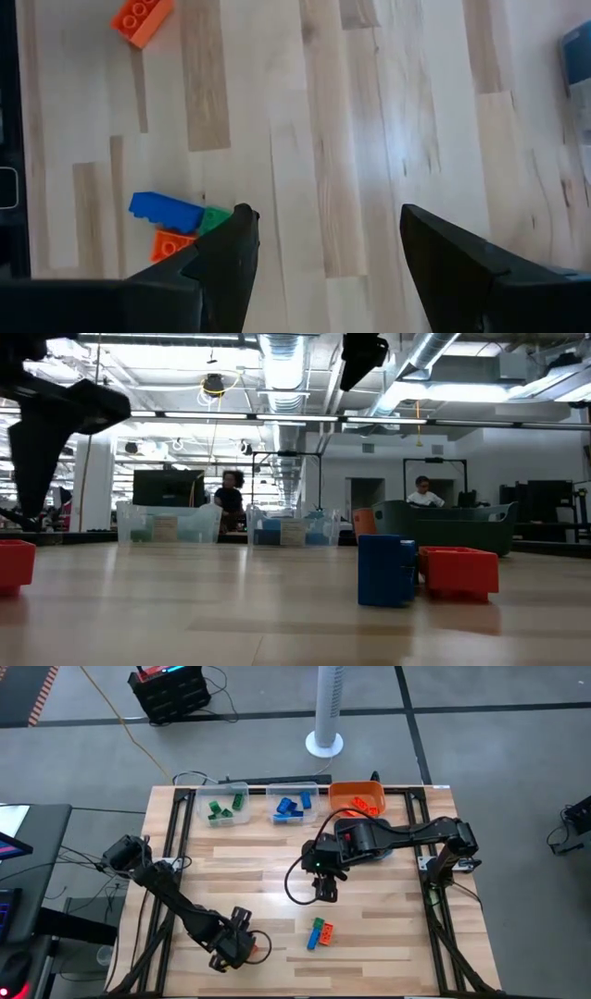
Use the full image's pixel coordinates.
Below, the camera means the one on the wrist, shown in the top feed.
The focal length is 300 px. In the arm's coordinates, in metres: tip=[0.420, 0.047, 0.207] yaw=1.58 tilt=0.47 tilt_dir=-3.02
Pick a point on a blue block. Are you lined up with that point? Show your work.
Blue block: at (166, 212)
Where the gripper would land: (322, 208)
Offset right in the image: about -0.151 m
Offset up in the image: about -0.004 m
Image right, in the arm's axes = (cos(yaw), sin(yaw)) = (cos(1.58), sin(1.58)) = (-0.009, 1.000)
Image up, in the arm's axes = (-sin(yaw), cos(yaw)) = (-1.000, -0.009)
Move = offset right * image right + offset up * image up = -0.151 * (-0.009, 1.000) + (-0.004) * (-1.000, -0.009) = (0.005, -0.151) m
Goal = tip + move = (0.420, 0.047) + (0.005, -0.151) = (0.425, -0.104) m
Length of the move = sqrt(0.005^2 + (-0.151)^2) = 0.151 m
Lined up (within 0.02 m)? 0.151 >= 0.02, so no
